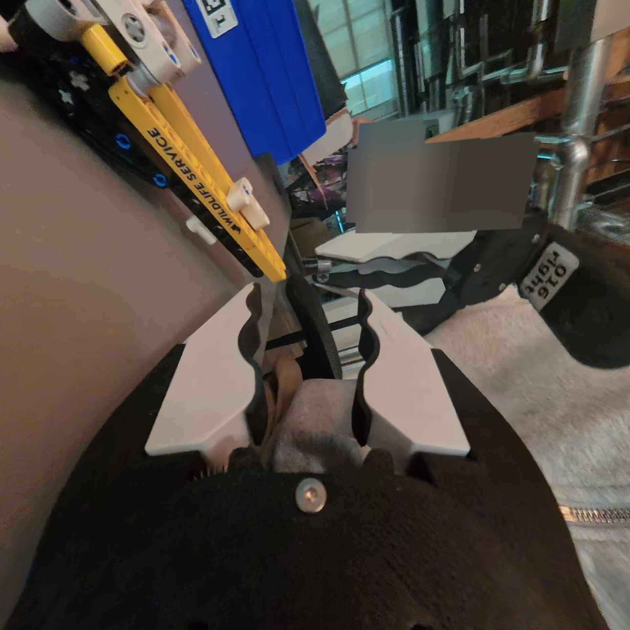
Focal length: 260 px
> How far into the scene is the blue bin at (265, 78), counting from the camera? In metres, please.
0.295 m
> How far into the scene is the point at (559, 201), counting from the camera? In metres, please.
2.076 m
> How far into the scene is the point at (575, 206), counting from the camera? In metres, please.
2.046 m
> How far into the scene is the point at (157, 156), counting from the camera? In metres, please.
0.104 m
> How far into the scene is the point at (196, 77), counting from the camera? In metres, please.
0.239 m
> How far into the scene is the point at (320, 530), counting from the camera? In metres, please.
0.046 m
